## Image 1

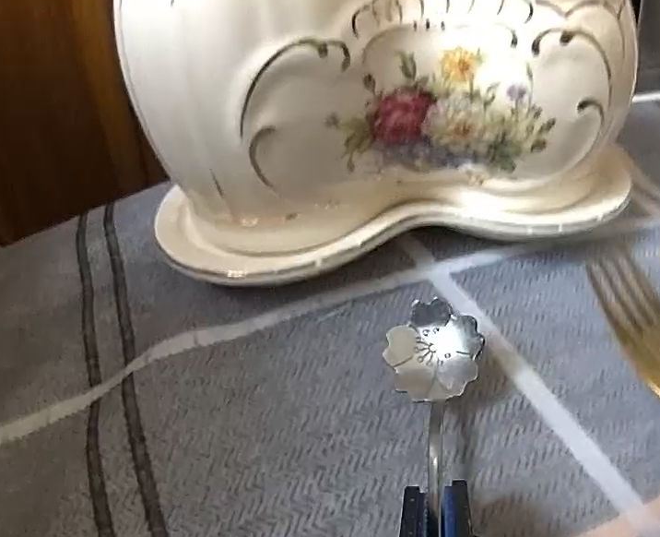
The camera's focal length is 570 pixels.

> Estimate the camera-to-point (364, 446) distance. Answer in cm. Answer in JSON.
{"answer_cm": 15.0}
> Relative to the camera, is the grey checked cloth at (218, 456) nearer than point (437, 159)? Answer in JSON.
{"answer": true}
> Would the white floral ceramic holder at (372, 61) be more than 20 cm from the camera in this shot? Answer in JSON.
{"answer": false}
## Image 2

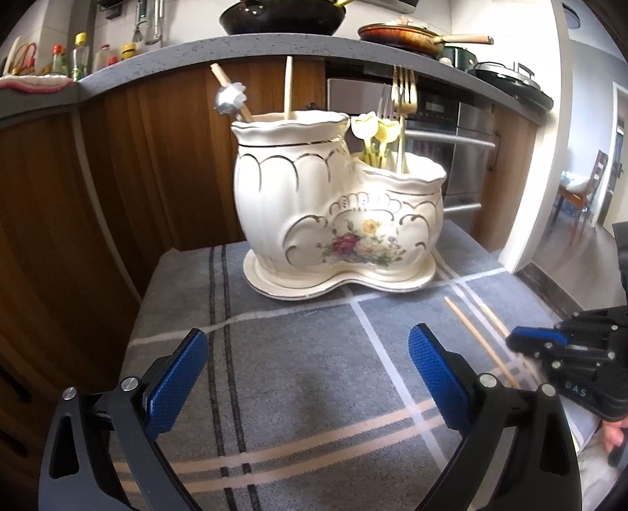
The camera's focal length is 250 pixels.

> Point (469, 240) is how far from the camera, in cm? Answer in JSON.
{"answer_cm": 31.3}
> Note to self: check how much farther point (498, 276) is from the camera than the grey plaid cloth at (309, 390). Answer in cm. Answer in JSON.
{"answer_cm": 9.1}
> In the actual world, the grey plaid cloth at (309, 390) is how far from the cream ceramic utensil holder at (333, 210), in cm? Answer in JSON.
{"answer_cm": 12.5}
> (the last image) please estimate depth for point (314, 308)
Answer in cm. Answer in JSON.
{"answer_cm": 22.0}
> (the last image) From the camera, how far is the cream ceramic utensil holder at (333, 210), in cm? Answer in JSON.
{"answer_cm": 16.7}
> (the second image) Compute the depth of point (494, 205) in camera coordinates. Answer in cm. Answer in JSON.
{"answer_cm": 80.1}
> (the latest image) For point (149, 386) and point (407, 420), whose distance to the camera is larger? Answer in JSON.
{"answer": "point (407, 420)"}
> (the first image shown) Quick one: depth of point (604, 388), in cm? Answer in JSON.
{"answer_cm": 15.4}
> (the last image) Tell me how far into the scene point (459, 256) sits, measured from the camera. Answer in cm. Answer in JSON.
{"answer_cm": 28.0}
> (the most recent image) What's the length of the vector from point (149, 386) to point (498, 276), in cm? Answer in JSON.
{"answer_cm": 33.7}
